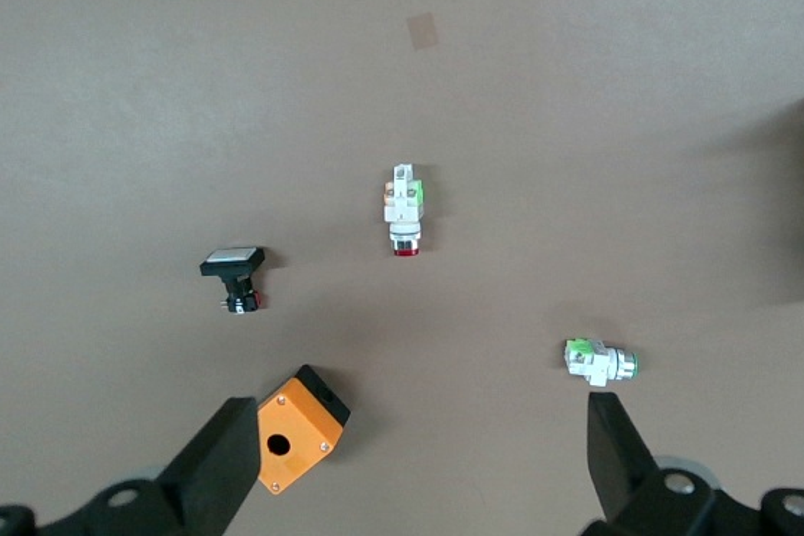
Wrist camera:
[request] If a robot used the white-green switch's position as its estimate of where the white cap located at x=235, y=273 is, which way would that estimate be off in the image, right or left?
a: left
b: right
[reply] b
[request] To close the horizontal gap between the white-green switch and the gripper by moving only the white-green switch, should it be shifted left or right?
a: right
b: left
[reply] b
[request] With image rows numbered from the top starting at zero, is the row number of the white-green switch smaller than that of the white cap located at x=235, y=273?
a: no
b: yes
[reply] a
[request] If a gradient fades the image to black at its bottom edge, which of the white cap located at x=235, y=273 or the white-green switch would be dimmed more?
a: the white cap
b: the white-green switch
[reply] b
